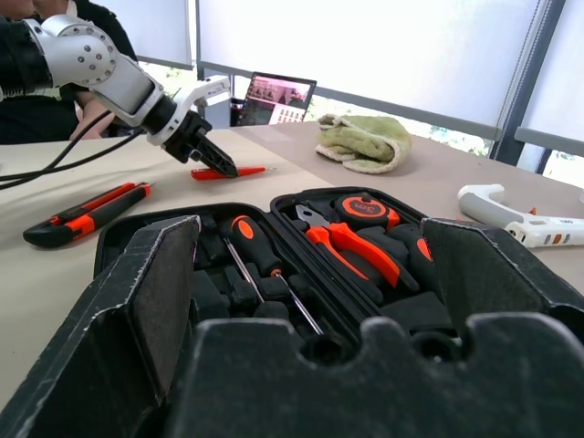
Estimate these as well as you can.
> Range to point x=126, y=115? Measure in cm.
37.3 cm, roughly.
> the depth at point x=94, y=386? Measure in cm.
5.8 cm from the camera.
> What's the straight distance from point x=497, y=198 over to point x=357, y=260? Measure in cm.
approx 28.1 cm
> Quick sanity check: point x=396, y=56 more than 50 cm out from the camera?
Yes
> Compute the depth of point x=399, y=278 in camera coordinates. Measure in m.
It's roughly 0.269 m from the lens.
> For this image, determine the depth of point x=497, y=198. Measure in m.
That's 0.463 m.
